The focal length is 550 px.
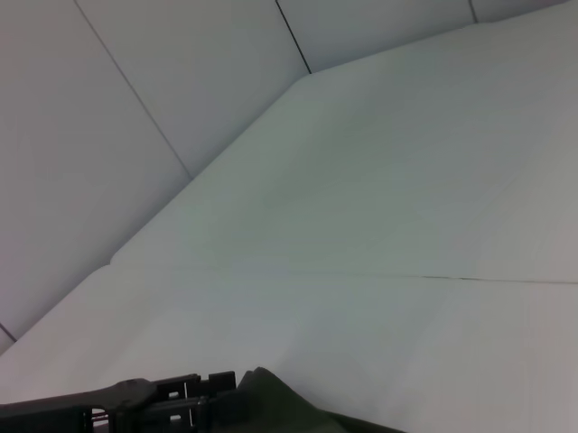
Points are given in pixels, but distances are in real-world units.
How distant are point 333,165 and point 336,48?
18.86 inches

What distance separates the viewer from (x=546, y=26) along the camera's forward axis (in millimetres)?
755

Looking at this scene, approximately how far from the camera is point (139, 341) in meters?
0.588

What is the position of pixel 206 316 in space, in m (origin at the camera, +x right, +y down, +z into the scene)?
(-0.090, 0.099, 0.562)

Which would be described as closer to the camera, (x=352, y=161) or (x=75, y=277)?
(x=352, y=161)

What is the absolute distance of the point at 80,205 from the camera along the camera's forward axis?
0.851m

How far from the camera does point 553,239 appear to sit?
40.8 centimetres

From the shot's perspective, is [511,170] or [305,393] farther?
[511,170]

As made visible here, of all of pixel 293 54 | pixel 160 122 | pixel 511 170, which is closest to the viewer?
pixel 511 170

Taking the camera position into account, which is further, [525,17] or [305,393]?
[525,17]

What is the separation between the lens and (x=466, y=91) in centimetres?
70.8

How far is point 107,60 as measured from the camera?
0.882 meters

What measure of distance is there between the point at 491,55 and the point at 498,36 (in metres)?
0.071

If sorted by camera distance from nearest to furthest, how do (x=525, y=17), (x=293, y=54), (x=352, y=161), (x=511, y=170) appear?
(x=511, y=170) → (x=352, y=161) → (x=525, y=17) → (x=293, y=54)

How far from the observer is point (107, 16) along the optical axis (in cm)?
88.1

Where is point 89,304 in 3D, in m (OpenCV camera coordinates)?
(-0.273, 0.114, 0.736)

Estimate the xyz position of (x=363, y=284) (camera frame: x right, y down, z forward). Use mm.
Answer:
(60, 57, 475)

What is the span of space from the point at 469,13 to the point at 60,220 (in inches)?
28.53

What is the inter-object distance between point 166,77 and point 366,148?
43.1cm

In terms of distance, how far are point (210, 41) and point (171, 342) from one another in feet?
2.154

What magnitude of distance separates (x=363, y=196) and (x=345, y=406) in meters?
0.286

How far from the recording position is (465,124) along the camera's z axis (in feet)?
2.081

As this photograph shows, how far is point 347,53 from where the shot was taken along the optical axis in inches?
43.45
